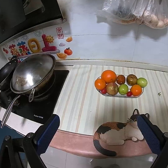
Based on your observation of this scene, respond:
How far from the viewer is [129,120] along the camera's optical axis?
0.39 metres

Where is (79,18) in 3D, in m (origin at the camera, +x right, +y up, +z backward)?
(-0.040, 0.367, -0.445)

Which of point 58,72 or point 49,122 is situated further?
point 58,72

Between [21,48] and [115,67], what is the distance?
81.1 cm

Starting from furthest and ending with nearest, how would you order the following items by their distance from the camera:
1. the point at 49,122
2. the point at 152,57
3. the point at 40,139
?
the point at 152,57, the point at 49,122, the point at 40,139

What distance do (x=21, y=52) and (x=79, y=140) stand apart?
85.5 centimetres

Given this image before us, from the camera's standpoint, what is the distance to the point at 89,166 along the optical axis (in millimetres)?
796

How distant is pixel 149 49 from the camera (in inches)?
18.76

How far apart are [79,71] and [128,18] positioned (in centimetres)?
45.4

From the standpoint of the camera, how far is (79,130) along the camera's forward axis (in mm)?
402

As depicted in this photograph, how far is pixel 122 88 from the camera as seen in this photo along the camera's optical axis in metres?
0.45

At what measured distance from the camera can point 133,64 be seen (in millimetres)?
591

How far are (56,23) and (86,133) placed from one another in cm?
55.3

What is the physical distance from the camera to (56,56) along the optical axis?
692mm

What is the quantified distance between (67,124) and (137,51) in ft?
1.96

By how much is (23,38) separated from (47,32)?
0.25 meters

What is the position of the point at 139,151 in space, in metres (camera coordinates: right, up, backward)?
(0.227, -0.295, -0.280)

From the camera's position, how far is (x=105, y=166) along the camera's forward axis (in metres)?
0.76

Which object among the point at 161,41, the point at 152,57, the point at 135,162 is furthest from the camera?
the point at 135,162

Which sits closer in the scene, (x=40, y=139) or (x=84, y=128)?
(x=40, y=139)

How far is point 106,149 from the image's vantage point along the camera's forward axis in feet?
1.07

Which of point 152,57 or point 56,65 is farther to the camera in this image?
point 56,65

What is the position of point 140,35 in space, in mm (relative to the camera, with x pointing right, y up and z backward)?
(317, 289, -434)
